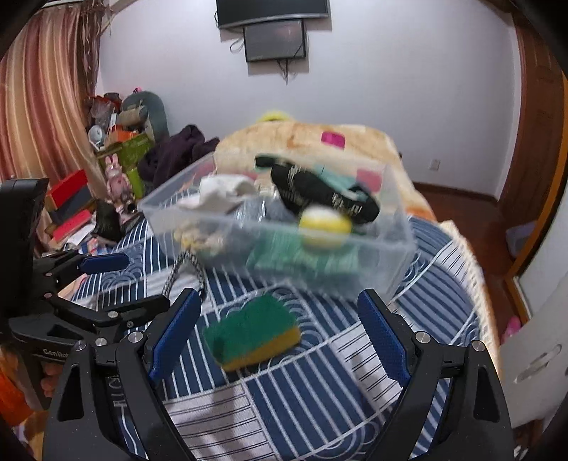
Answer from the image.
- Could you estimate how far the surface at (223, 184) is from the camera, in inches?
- Maybe 9.2 inches.
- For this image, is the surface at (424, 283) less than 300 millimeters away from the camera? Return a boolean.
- True
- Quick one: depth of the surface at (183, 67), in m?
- Approximately 1.161 meters.
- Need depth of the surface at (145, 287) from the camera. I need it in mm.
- 203 millimeters from the camera.
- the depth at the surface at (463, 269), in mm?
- Close to 177 millimeters.
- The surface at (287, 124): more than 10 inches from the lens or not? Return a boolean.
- True
